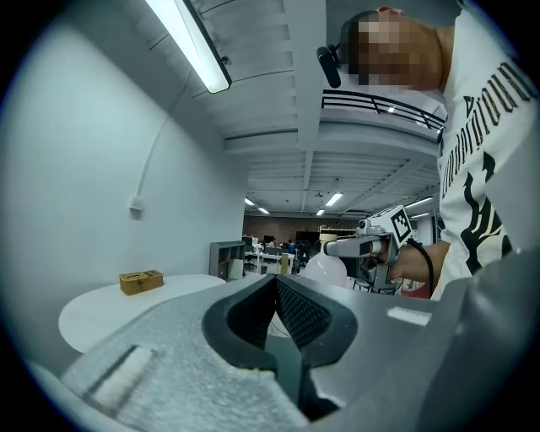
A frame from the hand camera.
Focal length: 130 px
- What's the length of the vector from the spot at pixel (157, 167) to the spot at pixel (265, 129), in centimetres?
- Around 138.5 cm.
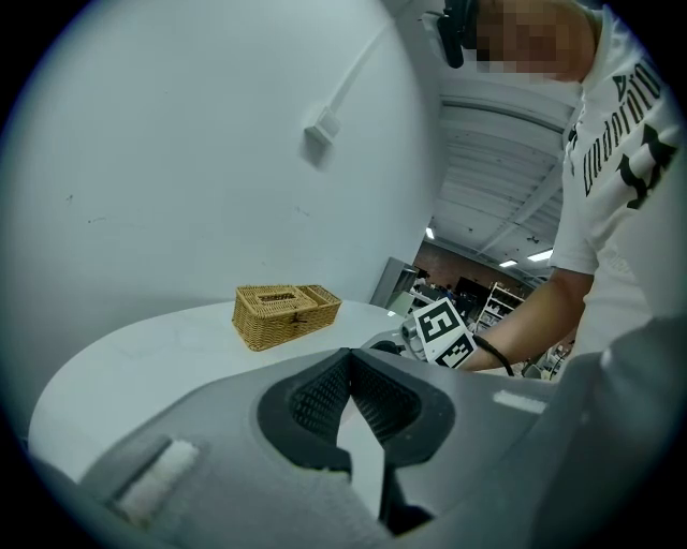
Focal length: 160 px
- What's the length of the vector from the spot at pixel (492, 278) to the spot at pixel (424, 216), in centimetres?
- Around 426.7 cm.
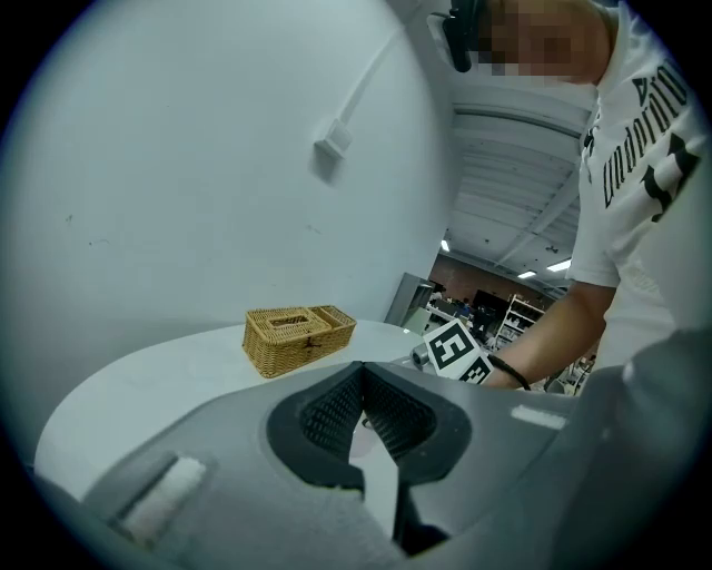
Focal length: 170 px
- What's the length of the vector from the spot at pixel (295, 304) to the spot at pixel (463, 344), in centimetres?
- Around 52.0 cm.
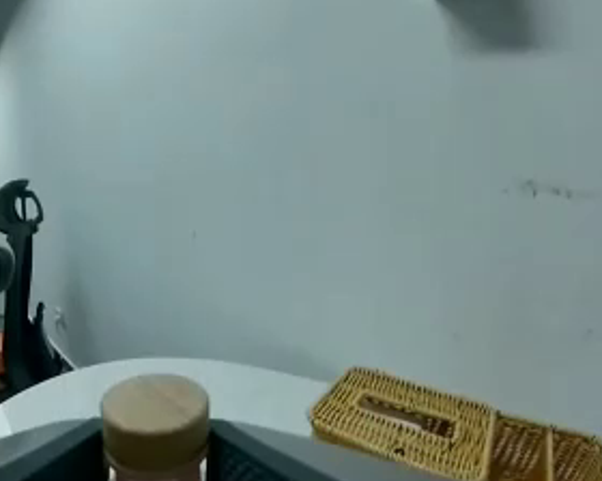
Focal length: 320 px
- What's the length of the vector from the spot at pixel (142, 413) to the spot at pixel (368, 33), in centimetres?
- Around 50.5 cm.
